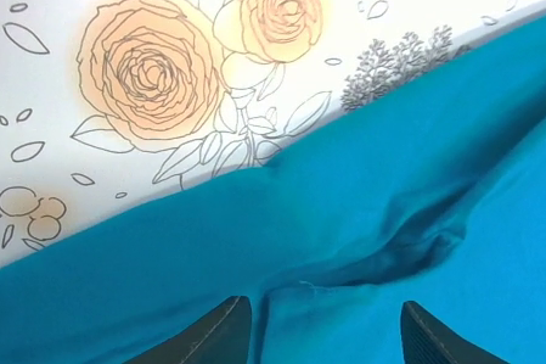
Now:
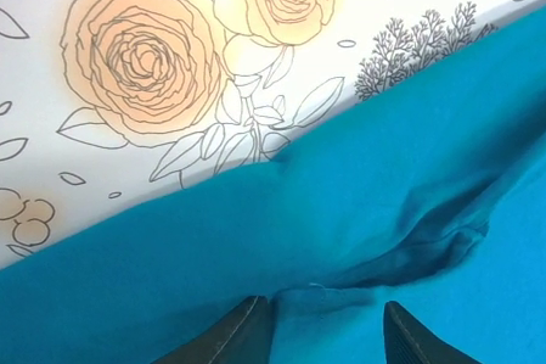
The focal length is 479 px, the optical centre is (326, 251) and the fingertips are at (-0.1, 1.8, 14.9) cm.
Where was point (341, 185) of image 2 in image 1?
[327, 188]
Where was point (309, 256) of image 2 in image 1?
[298, 256]
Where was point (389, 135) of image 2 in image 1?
[372, 143]
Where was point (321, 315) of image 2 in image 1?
[310, 312]
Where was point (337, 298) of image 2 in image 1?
[325, 296]
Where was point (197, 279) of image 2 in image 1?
[194, 273]
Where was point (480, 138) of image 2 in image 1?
[458, 147]
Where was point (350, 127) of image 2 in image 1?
[337, 135]
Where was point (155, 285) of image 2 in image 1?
[155, 278]
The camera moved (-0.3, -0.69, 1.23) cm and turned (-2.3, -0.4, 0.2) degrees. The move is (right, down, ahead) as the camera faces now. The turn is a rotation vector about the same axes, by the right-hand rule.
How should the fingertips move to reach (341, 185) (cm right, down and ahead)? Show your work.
In image 1: (327, 188)
Lens distortion: small
With the camera's turn undone = (327, 188) rotated by (2.3, 0.4, -0.2) degrees = (330, 168)
Parallax in y = 168 - 185 = -17 px
Pixels from centre = 168 - 251 = -83 px
Depth = (focal length * move down - pixels from centre * move ahead) / parallax = (479 * (-0.69) - (-83) * 1.23) / (-17) = (-330.51 - (-102.09)) / (-17) = -228.42 / (-17) = 13.4 cm
Right of the camera = (x - centre x) * depth / focal length = (341 - 326) * 13.4 / 479 = 0.4 cm
Down from the camera = (y - centre y) * depth / focal length = (185 - 251) * 13.4 / 479 = -1.8 cm
Offset = (right, down, depth) - fingertips = (0.4, -1.8, 13.4) - (-0.1, 1.8, 14.9) = (0.5, -3.6, -1.5) cm
Between the fingers? no
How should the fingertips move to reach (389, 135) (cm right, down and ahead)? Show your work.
In image 1: (372, 143)
Lens distortion: small
With the camera's turn undone = (372, 143) rotated by (2.3, 0.4, -0.2) degrees = (375, 122)
Parallax in x = 375 - 389 = -14 px
Pixels from centre = 375 - 326 = 49 px
Depth = (focal length * move right - pixels from centre * move ahead) / parallax = (479 * (-0.3) - 49 * 1.23) / (-14) = (-143.7 - 60.27) / (-14) = -203.97 / (-14) = 14.6 cm
Right of the camera = (x - centre x) * depth / focal length = (389 - 326) * 14.6 / 479 = 1.9 cm
Down from the camera = (y - centre y) * depth / focal length = (135 - 251) * 14.6 / 479 = -3.5 cm
Offset = (right, down, depth) - fingertips = (1.9, -3.5, 14.6) - (-0.1, 1.8, 14.9) = (2.0, -5.3, -0.3) cm
Between the fingers? no
